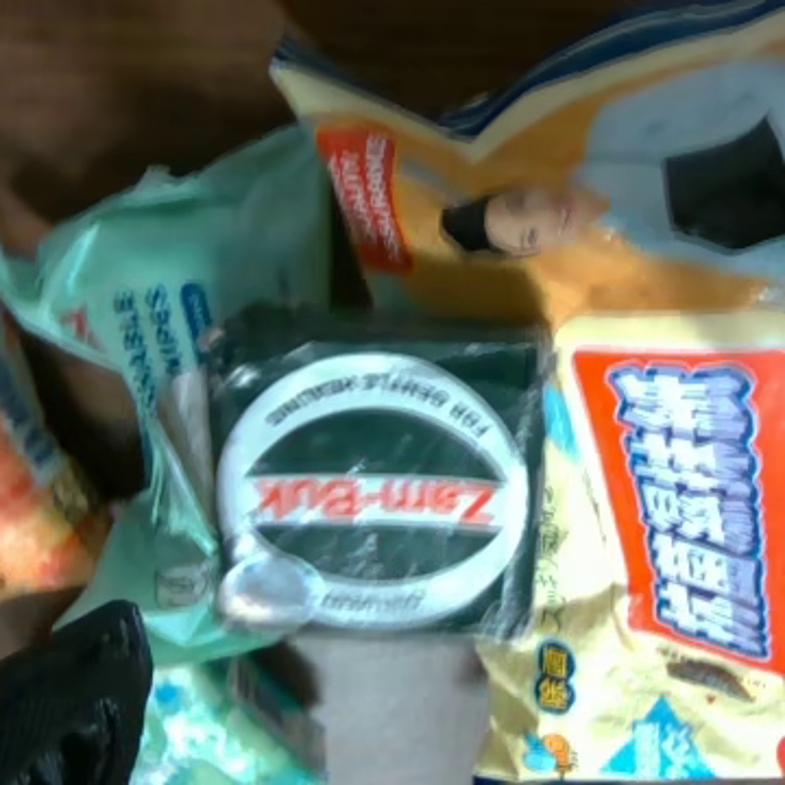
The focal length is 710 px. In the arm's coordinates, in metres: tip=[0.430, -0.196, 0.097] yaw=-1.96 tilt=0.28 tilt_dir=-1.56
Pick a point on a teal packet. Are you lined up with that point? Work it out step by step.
Teal packet: pixel (201, 243)
Going straight down, the gripper lands at: (421, 516)
Error right in the image ≈ -0.036 m
Error up in the image ≈ 0.045 m
Image right, in the arm's axes = (cos(yaw), sin(yaw)) = (cos(-1.96), sin(-1.96)) = (-0.379, -0.925)
Image up, in the arm's axes = (-sin(yaw), cos(yaw)) = (0.925, -0.379)
Move = error right * image right + error up * image up = -0.036 * (-0.379, -0.925) + 0.045 * (0.925, -0.379) = (0.055, 0.016) m
New position = tip + move = (0.430, -0.196) + (0.055, 0.016) = (0.485, -0.180) m
Length of the move = sqrt(0.055^2 + 0.016^2) = 0.057 m
Lined up (within 0.02 m)? 0.057 >= 0.02, so no
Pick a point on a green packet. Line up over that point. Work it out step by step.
Green packet: pixel (232, 733)
Going straight down, the gripper lands at: (421, 516)
Error right in the image ≈ -0.043 m
Error up in the image ≈ -0.082 m
Image right, in the arm's axes = (cos(yaw), sin(yaw)) = (cos(-1.96), sin(-1.96)) = (-0.379, -0.925)
Image up, in the arm's axes = (-sin(yaw), cos(yaw)) = (0.925, -0.379)
Move = error right * image right + error up * image up = -0.043 * (-0.379, -0.925) + (-0.082) * (0.925, -0.379) = (-0.060, 0.071) m
New position = tip + move = (0.430, -0.196) + (-0.060, 0.071) = (0.370, -0.125) m
Length of the move = sqrt((-0.060)^2 + 0.071^2) = 0.093 m
Already lined up (within 0.02 m)? 0.093 >= 0.02, so no
